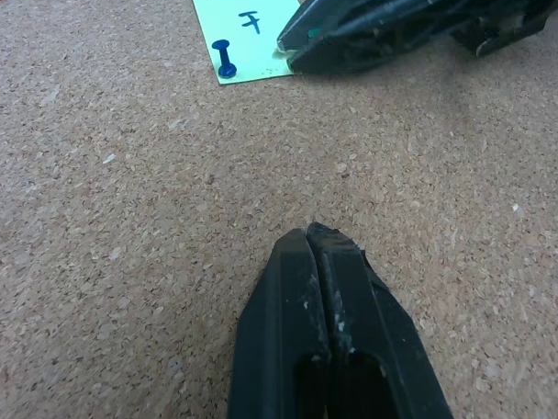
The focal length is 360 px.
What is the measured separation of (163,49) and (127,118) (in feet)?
0.145

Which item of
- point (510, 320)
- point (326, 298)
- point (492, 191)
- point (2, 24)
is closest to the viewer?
point (326, 298)

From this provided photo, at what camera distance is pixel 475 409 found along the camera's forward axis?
0.085 metres

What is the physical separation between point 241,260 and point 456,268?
6.2cm

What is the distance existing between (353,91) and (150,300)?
109 mm

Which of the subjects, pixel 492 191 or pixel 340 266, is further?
pixel 492 191

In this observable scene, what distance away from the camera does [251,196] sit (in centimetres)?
11.5

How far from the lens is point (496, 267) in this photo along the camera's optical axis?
10.6 cm

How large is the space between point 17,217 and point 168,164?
0.046 m

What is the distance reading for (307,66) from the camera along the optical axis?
0.145 meters

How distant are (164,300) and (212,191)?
0.037m

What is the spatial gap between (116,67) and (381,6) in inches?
4.16

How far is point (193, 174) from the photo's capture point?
11.8cm

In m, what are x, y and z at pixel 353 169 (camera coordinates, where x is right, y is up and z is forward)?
(0.025, 0.014, 0.123)

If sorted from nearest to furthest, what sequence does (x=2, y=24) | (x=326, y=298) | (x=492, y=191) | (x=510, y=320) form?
(x=326, y=298)
(x=510, y=320)
(x=492, y=191)
(x=2, y=24)

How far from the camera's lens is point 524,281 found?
4.09 inches

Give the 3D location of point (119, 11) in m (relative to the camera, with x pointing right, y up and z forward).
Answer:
(-0.075, 0.094, 0.170)

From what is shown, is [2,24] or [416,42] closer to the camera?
[416,42]

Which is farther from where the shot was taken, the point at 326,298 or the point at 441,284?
the point at 441,284

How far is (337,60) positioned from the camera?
143 millimetres

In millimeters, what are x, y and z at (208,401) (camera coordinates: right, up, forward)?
(-16, -44, 83)

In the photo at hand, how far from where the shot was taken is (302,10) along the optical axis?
0.146 m

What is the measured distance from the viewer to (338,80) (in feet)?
0.490
